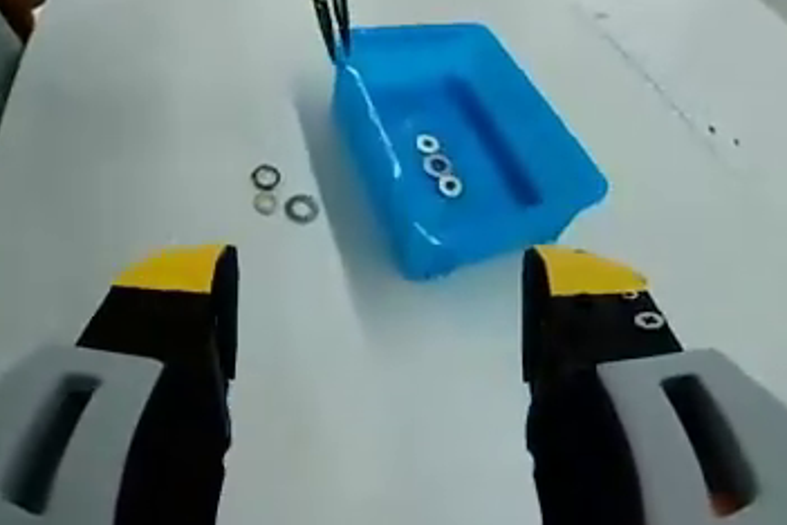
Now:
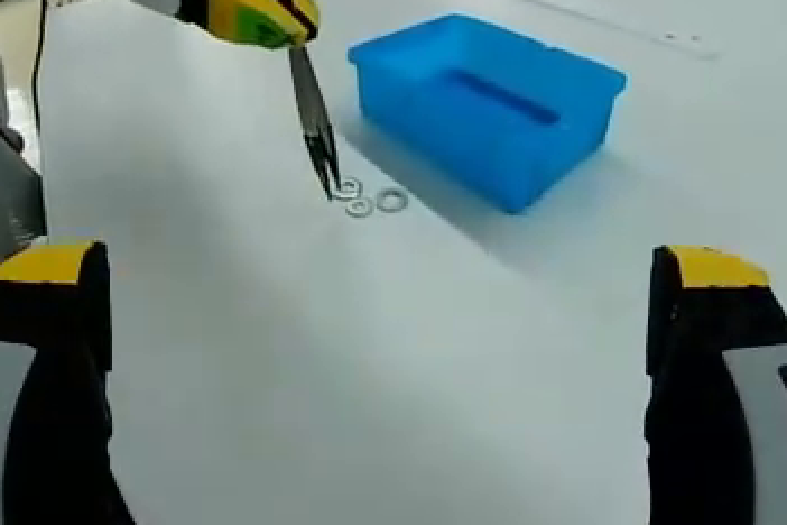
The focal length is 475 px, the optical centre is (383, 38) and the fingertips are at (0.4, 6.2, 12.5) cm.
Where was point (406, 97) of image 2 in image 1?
[365, 112]
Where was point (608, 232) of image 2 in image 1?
[500, 339]
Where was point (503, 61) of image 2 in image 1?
[504, 99]
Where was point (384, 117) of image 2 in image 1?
[347, 114]
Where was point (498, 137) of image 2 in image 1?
[431, 198]
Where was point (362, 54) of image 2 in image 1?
[350, 43]
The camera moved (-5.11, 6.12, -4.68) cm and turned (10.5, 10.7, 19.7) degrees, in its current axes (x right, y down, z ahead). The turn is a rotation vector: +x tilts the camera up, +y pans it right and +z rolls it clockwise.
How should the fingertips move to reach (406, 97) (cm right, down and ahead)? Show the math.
Same point in image 1: (365, 112)
Lens distortion: small
Corrected for the turn = (365, 112) rotated by (-10.5, -10.7, -19.7) degrees = (317, 224)
Parallax in y = 224 - 97 = 127 px
Pixels from centre = 224 - 38 = 186 px
Depth = (focal length * move down - pixels from centre * move ahead) / parallax = (475 * 6.12 - 186 * (-4.68)) / 127 = (2907 - (-870.48)) / 127 = 3777.48 / 127 = 29.7 cm
Right of the camera = (x - centre x) * depth / focal length = (406 - 383) * 29.7 / 475 = 1.4 cm
Down from the camera = (y - centre y) * depth / focal length = (97 - 38) * 29.7 / 475 = 3.7 cm
Offset = (right, down, depth) - fingertips = (1.4, 3.7, 29.7) - (0.4, 6.2, 12.5) = (1.0, -2.5, 17.2) cm
Between the fingers? no
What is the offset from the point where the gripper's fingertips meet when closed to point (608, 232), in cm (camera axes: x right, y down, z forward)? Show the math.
Same point in image 1: (500, 339)
Lens distortion: too large to triangulate
Estimated depth ~ 22.9 cm
Right of the camera ~ 12.6 cm
Down from the camera ~ 10.9 cm
Offset = (right, down, depth) - fingertips = (12.6, 10.9, 22.9) - (0.4, 6.2, 12.5) = (12.2, 4.7, 10.4) cm
Between the fingers? no
